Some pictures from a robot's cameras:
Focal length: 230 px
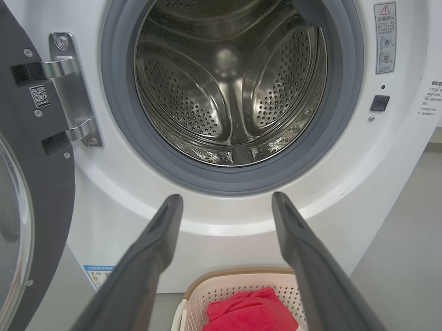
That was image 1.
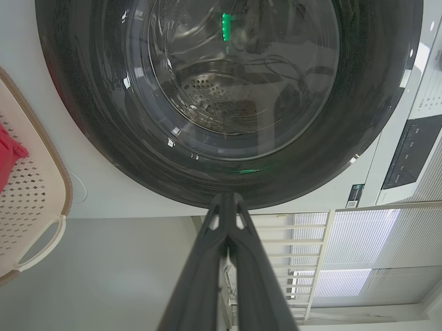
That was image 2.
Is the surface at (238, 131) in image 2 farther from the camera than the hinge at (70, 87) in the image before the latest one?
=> Yes.
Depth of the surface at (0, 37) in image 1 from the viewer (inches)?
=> About 7.6 in.
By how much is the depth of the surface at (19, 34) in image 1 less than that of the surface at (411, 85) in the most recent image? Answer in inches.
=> 4.5 in.
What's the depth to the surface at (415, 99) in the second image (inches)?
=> About 13.3 in.
